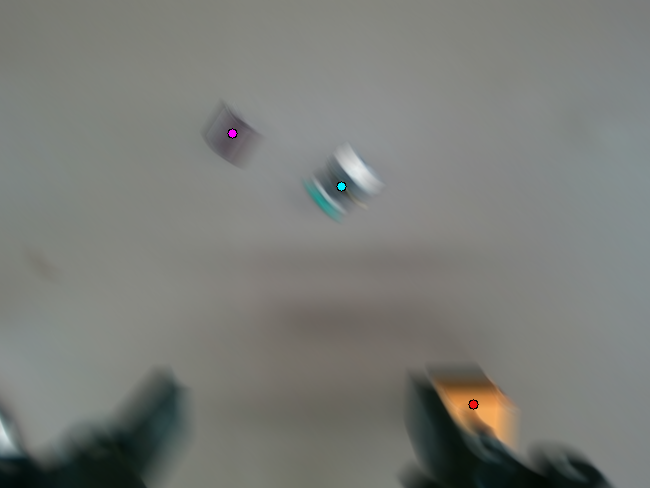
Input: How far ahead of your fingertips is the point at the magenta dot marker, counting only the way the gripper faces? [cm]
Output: approx. 33.8 cm
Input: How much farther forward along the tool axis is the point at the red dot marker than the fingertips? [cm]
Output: approx. 30.2 cm
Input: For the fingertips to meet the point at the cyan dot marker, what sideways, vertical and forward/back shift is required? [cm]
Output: right 3.1 cm, up 9.4 cm and forward 33.6 cm
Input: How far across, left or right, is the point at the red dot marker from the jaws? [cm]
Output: right 19.5 cm
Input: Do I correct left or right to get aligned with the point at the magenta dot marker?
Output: left
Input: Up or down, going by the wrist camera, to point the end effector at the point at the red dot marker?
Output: down
